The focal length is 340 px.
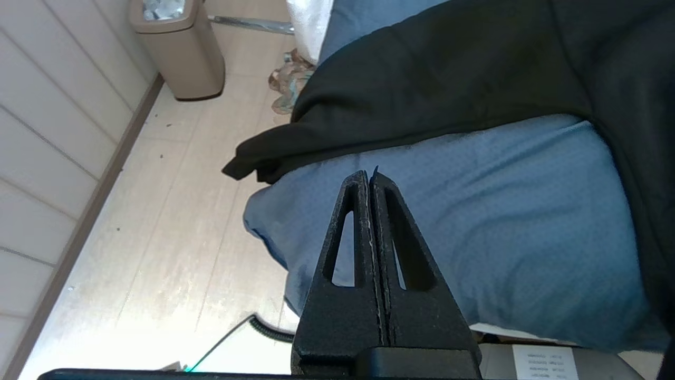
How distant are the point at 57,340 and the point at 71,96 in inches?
26.93

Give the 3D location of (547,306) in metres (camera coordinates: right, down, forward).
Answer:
(0.241, 0.130, 0.391)

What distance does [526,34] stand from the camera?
0.40 m

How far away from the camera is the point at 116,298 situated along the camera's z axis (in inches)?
38.06

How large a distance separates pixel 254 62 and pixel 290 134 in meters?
0.93

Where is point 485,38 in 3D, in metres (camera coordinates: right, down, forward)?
(0.175, -0.184, 0.402)

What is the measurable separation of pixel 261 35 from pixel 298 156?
102.4 cm

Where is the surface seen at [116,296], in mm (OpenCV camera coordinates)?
(-628, 292, 968)

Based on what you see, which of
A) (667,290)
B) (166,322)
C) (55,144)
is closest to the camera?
(667,290)

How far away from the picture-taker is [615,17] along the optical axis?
407mm

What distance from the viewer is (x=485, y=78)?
1.263 feet

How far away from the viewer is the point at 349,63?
1.382 feet

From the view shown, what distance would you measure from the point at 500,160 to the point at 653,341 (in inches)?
10.65

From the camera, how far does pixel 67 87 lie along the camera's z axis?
673 mm

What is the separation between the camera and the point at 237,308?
953 mm

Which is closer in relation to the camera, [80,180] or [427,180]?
[427,180]

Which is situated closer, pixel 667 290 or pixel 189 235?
pixel 667 290

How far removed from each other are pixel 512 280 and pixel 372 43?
0.33m

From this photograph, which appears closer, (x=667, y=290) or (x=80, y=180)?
(x=667, y=290)

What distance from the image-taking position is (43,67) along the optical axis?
61.2 cm

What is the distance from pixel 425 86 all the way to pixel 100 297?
1051 millimetres

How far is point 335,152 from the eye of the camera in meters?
0.39

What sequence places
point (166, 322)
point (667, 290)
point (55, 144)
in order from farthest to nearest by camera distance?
point (166, 322) > point (55, 144) > point (667, 290)
